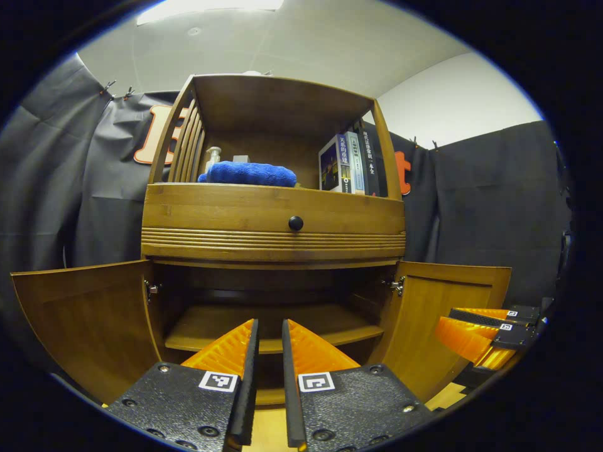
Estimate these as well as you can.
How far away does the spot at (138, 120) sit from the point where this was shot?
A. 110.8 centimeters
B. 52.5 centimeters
B

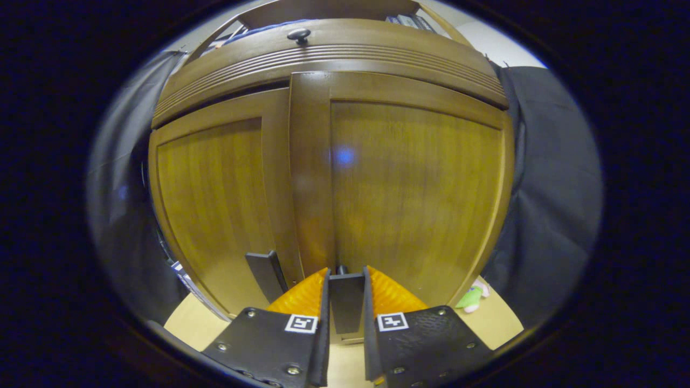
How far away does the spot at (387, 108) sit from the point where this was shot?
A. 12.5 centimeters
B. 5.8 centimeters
A

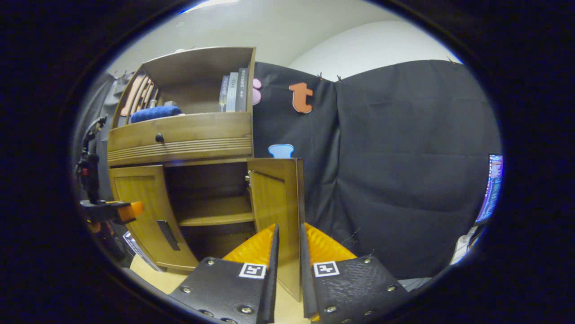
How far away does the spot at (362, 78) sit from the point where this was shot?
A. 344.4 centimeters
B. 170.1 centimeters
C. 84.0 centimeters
C

